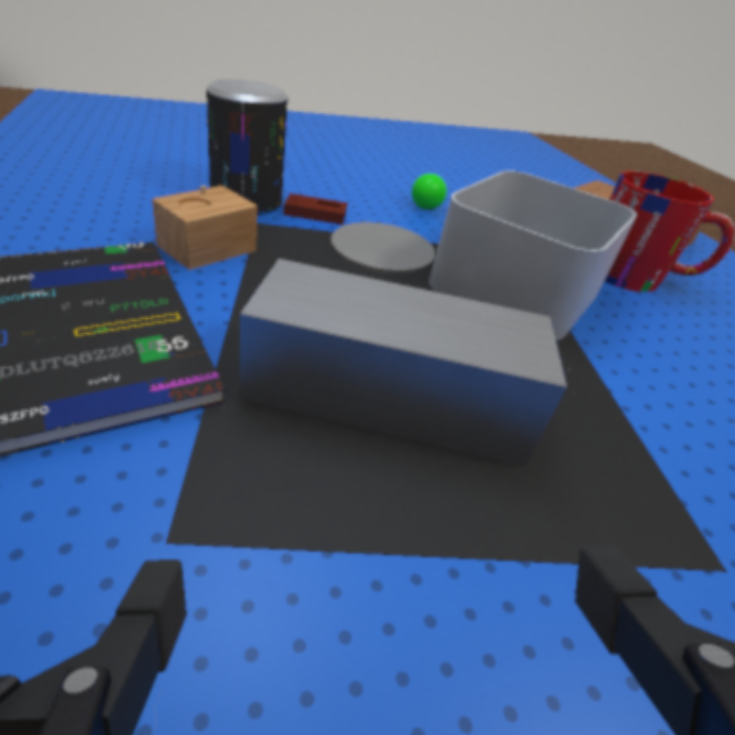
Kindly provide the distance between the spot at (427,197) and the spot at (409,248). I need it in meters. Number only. 0.106
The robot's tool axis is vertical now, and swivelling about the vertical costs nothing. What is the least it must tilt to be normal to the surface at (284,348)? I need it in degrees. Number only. 90
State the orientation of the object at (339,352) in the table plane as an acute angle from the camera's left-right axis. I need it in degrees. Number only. 9
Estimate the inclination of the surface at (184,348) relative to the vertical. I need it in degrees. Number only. 90
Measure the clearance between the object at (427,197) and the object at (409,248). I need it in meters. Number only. 0.063
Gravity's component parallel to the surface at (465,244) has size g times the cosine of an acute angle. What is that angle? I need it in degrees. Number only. 0
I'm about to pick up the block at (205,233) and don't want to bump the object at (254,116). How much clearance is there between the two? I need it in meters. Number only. 0.035
